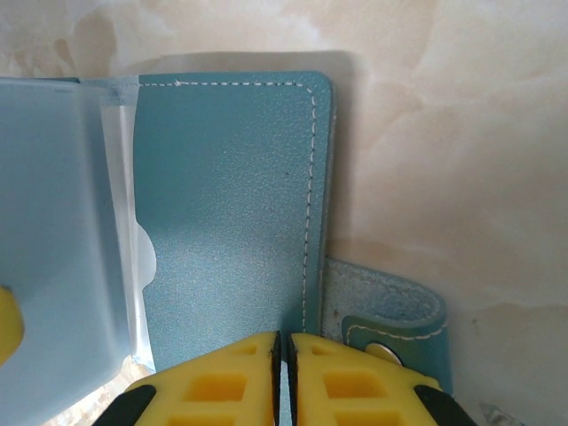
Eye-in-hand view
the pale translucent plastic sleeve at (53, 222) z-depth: 3.8 inches
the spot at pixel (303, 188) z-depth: 3.1 inches
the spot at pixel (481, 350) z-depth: 2.7 inches
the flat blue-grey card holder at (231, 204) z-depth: 3.5 inches
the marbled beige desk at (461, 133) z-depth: 2.5 inches
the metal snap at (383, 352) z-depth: 2.9 inches
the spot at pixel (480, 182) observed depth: 2.5 inches
